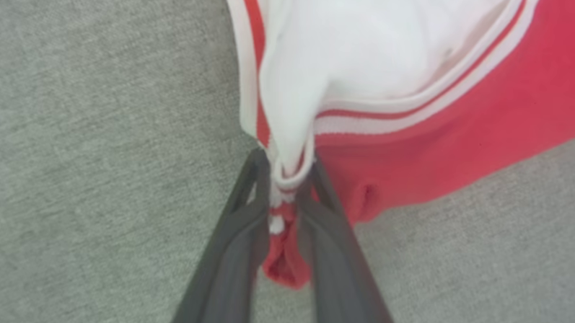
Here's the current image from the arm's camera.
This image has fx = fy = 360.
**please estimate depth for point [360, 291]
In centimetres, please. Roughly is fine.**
Somewhere near 6 cm.

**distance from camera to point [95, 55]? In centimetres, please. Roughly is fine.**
Estimated at 11 cm.

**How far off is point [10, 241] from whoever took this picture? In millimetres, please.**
It's 119 mm away.

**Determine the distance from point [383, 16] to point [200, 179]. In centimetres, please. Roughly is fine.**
My estimate is 8 cm.

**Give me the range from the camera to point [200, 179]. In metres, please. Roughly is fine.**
I'd estimate 0.12 m.

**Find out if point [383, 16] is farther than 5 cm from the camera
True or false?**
True.

